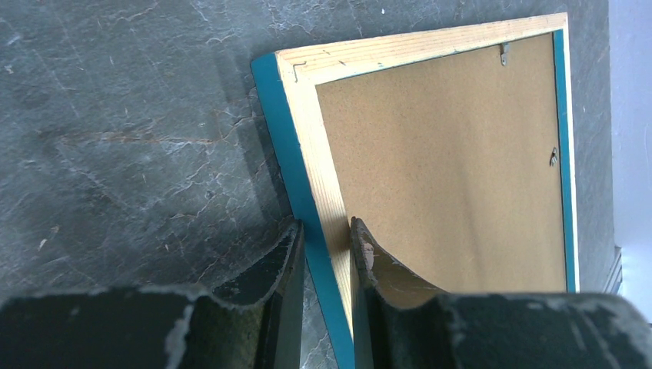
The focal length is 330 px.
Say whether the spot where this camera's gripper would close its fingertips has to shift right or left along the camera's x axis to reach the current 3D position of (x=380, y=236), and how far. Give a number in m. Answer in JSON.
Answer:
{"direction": "right", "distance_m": 0.028}

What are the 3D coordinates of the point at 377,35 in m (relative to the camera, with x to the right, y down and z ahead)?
(0.025, -0.081, 0.179)

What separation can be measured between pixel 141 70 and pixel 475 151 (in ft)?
0.68

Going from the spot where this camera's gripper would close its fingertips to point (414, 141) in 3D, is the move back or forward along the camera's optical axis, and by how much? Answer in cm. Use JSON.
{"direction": "forward", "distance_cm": 3.9}

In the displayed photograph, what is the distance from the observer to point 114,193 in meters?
0.11

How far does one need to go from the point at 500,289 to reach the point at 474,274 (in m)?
0.05

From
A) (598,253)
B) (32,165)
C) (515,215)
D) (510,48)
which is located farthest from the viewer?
(598,253)

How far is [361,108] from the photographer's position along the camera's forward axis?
16.0cm

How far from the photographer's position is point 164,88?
11.4 cm

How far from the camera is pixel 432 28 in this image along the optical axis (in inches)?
8.28

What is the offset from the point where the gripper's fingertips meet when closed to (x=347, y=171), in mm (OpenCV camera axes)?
(9, -25, 7)

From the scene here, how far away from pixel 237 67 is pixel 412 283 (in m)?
0.10

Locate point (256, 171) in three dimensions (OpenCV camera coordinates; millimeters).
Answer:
(-31, -6, 138)

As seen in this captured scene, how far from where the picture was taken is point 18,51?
0.297 feet

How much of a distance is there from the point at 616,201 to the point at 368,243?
70.3cm

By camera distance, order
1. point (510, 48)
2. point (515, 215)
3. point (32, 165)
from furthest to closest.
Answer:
point (515, 215) → point (510, 48) → point (32, 165)

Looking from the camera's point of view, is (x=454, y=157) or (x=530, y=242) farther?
(x=530, y=242)

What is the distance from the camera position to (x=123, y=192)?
0.355ft

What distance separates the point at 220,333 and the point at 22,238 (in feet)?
0.32

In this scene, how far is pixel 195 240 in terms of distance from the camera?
124 mm

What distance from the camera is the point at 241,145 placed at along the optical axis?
133mm

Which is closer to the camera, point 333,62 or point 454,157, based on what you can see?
point 333,62

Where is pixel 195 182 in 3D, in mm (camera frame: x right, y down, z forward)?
(-50, -1, 123)

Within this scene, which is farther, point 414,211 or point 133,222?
point 414,211

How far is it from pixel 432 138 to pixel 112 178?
16.3cm

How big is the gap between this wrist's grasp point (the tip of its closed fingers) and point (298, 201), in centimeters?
1.8

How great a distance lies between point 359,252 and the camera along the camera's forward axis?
0.10 meters
